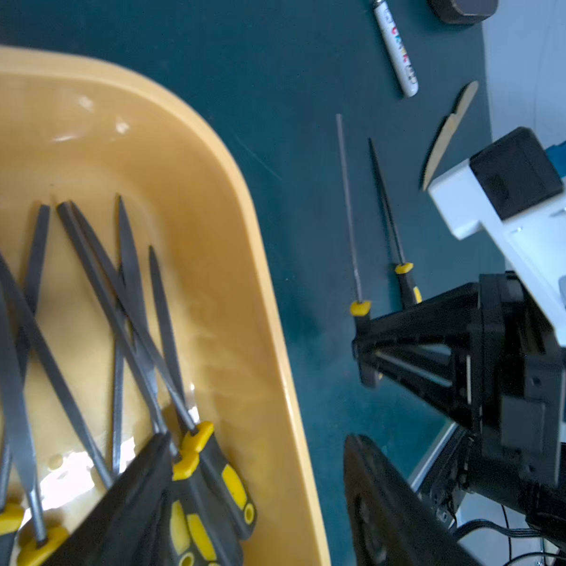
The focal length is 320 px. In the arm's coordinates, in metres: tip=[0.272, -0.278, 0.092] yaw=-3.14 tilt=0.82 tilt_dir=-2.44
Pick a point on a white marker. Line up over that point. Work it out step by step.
White marker: at (400, 60)
Going straight down, the gripper lands at: (169, 392)
Gap right in the picture ~ 0.218 m
Gap up in the picture ~ 0.241 m
Picture right, in the arm's axes = (cos(yaw), sin(yaw)) = (cos(-3.14), sin(-3.14)) = (-1.000, -0.002)
Picture up, in the arm's axes = (-sin(yaw), cos(yaw)) = (0.002, -1.000)
Move = gap right * picture right + gap up * picture up = 0.218 * (-1.000, -0.002) + 0.241 * (0.002, -1.000) = (-0.218, -0.241) m
Goal = tip + move = (0.272, -0.278) + (-0.218, -0.241) = (0.054, -0.519) m
Distance to move = sqrt((-0.218)**2 + (-0.241)**2) = 0.325 m
Lined up to begin with (within 0.02 m)? 0.325 >= 0.02, so no
